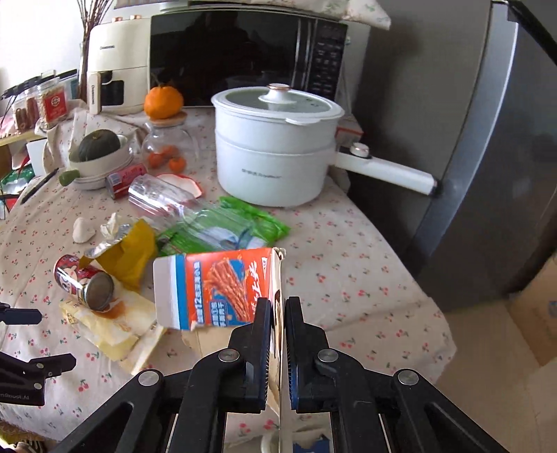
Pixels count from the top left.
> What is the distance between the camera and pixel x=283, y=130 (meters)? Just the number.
0.33
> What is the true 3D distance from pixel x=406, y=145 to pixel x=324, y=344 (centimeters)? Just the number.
55
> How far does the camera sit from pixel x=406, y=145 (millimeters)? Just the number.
482
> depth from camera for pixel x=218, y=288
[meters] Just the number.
0.17
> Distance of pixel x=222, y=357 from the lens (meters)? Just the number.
0.07
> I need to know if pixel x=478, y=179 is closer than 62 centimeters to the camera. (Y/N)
Y
